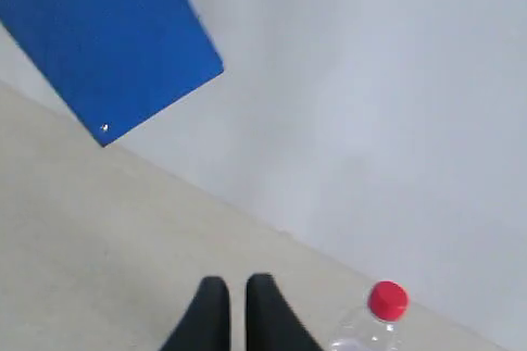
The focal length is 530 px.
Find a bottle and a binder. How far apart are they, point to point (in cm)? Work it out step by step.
Bottle: at (372, 349), depth: about 48.4 cm
Binder: at (100, 33), depth: about 48.6 cm
Gap across the image: about 37.6 cm
Depth gap = 48.6 - 48.4 = 0.2 cm
Total distance = sqrt(gap across the image^2 + depth gap^2) = sqrt(37.6^2 + 0.2^2) = 37.6 cm
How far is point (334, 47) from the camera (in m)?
0.661
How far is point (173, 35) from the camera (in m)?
0.498
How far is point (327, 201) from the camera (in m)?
0.781
